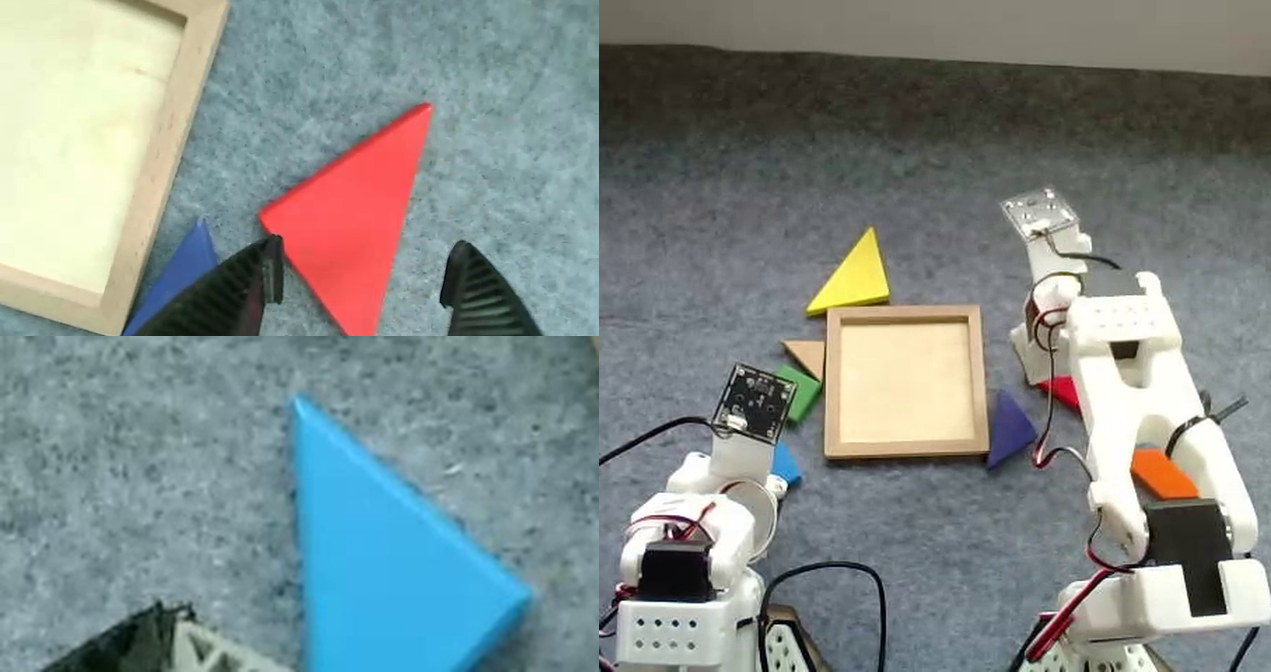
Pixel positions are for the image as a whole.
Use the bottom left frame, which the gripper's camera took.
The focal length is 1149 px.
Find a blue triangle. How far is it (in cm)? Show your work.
Position in the image: (391, 578)
Opposite edges: (307, 627), (418, 494)
Apparent size = sqrt((418 - 307)^2 + (627 - 494)^2) = 173 px
True size: about 1.9 cm
Distance = focal length * true size / apparent size = 1149 * 1.9 / 173 = 12.6 cm
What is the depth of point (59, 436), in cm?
14.3
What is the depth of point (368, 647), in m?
0.126
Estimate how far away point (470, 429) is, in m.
0.135
